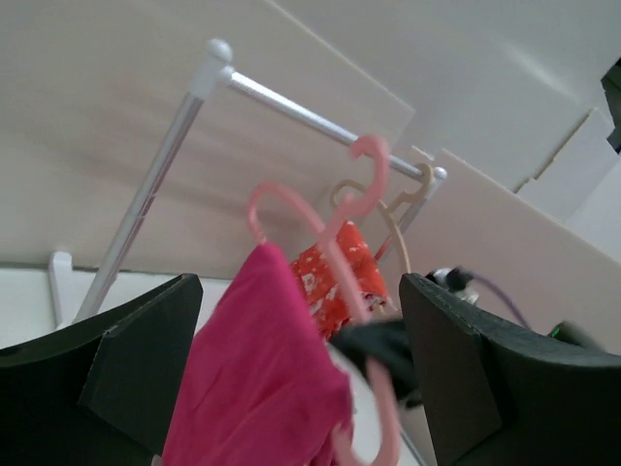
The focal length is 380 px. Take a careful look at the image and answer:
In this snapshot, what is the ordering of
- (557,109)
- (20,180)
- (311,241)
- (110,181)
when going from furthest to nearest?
1. (557,109)
2. (311,241)
3. (110,181)
4. (20,180)

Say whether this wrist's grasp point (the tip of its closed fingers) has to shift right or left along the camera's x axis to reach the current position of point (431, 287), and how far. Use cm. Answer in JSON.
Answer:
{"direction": "right", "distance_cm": 4.4}

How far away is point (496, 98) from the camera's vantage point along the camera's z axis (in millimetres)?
1109

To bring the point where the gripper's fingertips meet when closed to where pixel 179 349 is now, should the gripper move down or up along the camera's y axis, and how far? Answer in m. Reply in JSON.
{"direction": "down", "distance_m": 0.021}

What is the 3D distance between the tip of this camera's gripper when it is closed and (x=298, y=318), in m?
0.263

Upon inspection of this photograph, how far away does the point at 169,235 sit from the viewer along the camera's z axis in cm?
76.9

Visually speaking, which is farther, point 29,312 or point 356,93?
point 356,93

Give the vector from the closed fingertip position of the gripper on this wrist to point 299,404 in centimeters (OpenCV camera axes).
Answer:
(-0.7, 13.8, 20.4)

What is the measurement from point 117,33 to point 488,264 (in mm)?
746

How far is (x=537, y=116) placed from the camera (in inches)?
50.85

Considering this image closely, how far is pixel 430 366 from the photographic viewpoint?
11.3 centimetres

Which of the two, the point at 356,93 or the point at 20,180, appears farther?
the point at 356,93

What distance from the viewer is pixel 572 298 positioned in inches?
25.30

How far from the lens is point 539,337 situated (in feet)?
0.271

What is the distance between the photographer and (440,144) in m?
1.088

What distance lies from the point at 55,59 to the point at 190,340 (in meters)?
0.530

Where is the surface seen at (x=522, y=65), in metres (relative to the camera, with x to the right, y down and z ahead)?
(0.604, -0.499, 1.083)

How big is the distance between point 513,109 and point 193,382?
1.213 m

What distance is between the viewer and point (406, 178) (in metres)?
0.814

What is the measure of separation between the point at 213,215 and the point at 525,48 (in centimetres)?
96.0

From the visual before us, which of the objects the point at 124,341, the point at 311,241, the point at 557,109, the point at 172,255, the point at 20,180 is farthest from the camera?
the point at 557,109

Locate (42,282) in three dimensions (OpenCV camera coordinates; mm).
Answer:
(-447, 73, 619)

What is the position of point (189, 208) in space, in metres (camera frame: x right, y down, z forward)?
(-0.246, -0.061, 0.756)

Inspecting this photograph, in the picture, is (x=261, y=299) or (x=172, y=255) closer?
(x=261, y=299)

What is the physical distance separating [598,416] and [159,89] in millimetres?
657

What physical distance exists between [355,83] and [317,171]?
206mm

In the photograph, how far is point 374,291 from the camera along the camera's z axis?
666 millimetres
